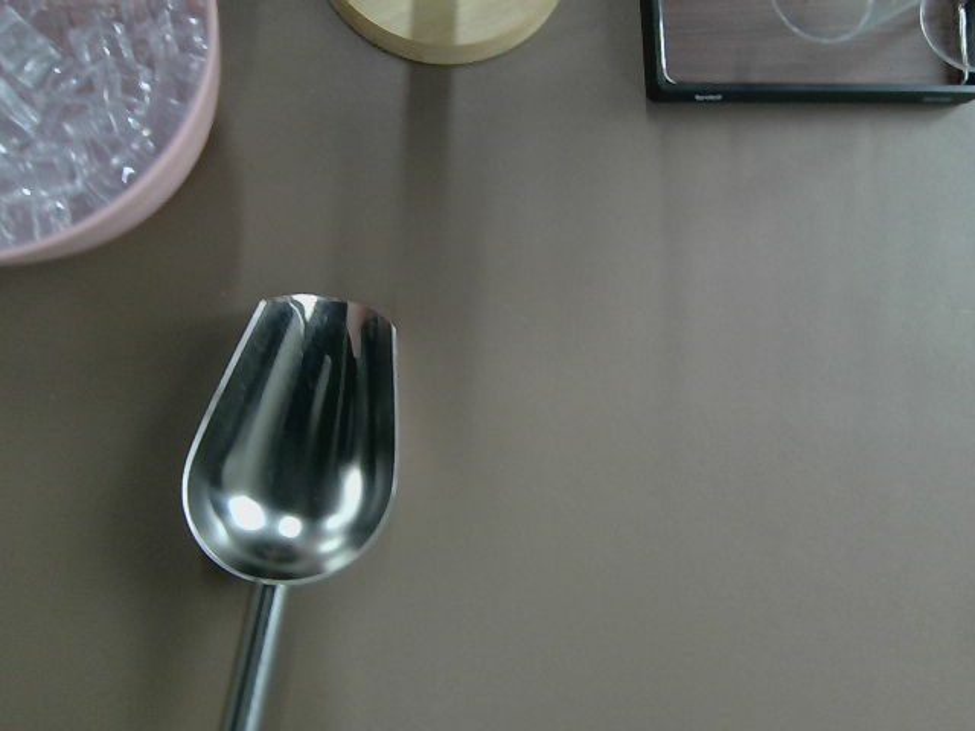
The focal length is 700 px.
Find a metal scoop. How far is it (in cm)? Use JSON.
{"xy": [290, 475], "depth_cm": 33.8}
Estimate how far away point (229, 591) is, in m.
0.36
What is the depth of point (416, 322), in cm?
38.4
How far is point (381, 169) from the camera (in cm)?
38.9
